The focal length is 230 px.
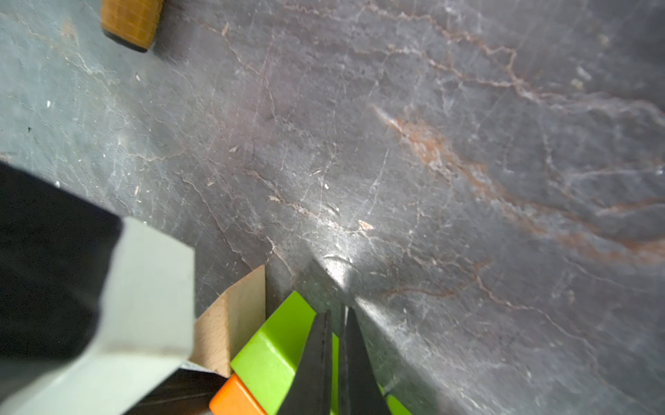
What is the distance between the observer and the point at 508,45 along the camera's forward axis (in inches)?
3.09

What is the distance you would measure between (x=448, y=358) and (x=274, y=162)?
0.114 metres

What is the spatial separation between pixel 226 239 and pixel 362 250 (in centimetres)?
8.0

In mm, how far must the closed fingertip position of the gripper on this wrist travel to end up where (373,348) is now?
29

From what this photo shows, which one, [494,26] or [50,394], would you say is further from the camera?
[494,26]

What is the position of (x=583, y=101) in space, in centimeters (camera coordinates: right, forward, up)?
(8.2, 7.4, 3.0)

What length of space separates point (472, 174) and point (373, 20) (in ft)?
0.223

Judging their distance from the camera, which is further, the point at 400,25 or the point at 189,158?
the point at 189,158

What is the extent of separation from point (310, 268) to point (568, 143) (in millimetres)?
109

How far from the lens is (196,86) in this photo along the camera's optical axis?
12.8 cm

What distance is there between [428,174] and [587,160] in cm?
4.8

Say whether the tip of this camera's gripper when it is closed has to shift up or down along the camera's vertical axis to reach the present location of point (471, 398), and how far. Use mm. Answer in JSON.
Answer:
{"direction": "down", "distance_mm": 28}

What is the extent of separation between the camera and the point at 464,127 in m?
0.086

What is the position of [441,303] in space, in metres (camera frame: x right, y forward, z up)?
(0.048, 0.098, -0.040)

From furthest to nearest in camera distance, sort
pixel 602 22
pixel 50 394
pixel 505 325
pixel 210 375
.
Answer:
pixel 210 375
pixel 505 325
pixel 602 22
pixel 50 394

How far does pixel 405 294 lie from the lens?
103mm

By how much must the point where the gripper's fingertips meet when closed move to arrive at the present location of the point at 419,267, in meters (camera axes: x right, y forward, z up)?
(0.034, 0.005, 0.025)

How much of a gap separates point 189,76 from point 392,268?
142mm

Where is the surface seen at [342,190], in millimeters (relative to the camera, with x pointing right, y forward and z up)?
(7, 106, 5)

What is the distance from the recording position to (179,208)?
0.479 ft

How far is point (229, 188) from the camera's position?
13.0cm

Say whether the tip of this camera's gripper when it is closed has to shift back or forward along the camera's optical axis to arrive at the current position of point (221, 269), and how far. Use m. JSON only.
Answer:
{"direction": "forward", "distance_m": 0.046}

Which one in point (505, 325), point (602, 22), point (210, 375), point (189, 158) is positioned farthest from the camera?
point (189, 158)

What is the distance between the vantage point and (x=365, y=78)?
9.6cm

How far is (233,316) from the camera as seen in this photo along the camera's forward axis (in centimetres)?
11.0

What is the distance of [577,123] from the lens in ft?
0.247

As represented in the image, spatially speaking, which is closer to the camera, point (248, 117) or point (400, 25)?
point (400, 25)
